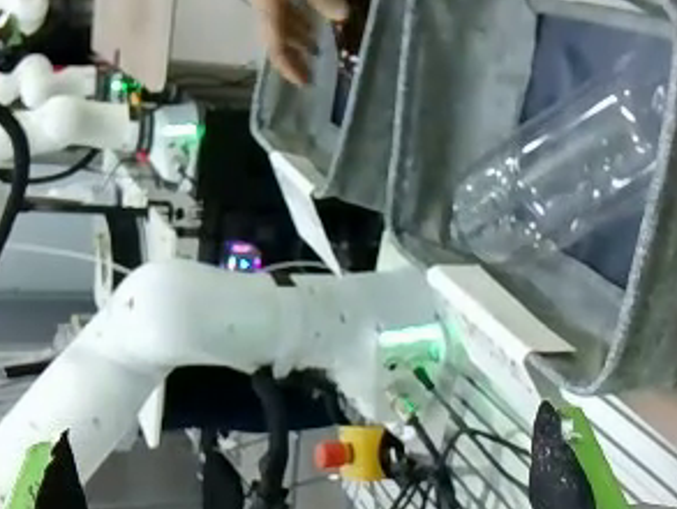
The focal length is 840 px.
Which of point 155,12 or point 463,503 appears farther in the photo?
point 155,12

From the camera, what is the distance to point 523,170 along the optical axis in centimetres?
60.8

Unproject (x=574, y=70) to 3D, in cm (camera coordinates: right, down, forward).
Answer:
(16.9, -13.0, 57.8)

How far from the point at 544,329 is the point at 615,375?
0.338 feet

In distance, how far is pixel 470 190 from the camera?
0.65 metres

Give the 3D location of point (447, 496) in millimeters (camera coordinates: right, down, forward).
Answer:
(131, 284, 965)

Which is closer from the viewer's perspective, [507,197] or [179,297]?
[507,197]

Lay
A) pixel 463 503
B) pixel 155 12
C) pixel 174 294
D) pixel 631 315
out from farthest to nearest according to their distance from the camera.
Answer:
pixel 155 12 > pixel 463 503 > pixel 174 294 > pixel 631 315

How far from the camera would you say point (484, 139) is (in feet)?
2.17

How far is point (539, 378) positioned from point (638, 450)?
207 millimetres

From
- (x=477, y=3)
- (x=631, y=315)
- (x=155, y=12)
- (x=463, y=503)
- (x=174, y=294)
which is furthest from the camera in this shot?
(x=155, y=12)

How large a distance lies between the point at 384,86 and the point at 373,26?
0.05m

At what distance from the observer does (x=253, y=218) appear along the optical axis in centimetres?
235.4

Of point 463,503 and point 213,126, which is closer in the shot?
point 463,503

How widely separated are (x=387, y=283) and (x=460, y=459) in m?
0.23

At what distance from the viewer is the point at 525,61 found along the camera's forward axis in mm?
627

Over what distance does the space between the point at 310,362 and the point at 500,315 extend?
486 mm

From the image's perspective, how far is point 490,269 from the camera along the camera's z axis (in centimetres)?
61.4

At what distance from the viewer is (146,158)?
7.180 ft

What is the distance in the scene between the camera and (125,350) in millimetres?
841

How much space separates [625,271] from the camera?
1.769 ft

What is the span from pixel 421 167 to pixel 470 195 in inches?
1.75

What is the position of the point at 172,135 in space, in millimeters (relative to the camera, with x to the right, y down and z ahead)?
(-412, -297, 2055)
